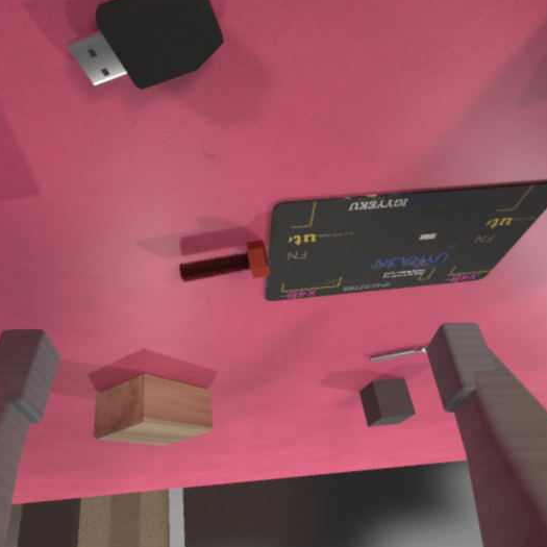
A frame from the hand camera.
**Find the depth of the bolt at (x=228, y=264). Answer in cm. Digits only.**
12.8

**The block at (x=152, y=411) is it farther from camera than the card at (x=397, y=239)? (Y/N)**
Y

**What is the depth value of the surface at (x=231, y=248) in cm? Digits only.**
13.1

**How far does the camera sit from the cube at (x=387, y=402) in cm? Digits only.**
26.5

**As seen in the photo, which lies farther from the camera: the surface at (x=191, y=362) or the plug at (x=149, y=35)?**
surface at (x=191, y=362)

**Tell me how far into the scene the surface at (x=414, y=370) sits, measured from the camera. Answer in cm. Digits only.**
26.6

